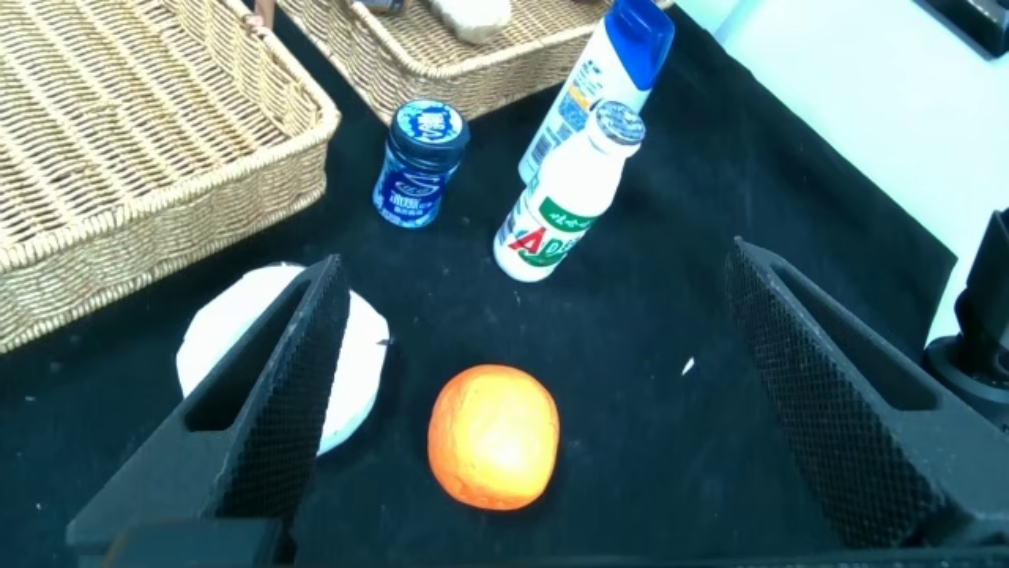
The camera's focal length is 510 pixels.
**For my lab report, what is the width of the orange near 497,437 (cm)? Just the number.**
6.8

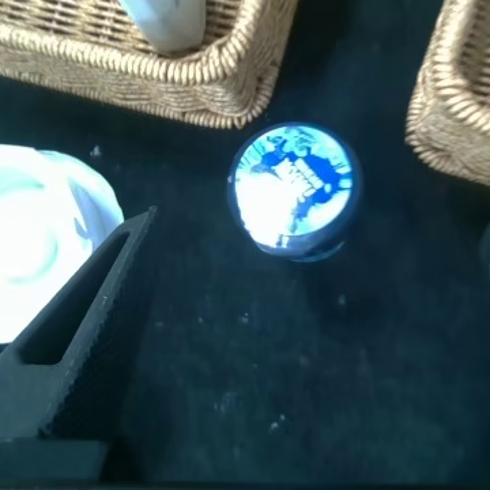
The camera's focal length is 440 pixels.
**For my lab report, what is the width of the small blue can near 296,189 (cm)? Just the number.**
4.4

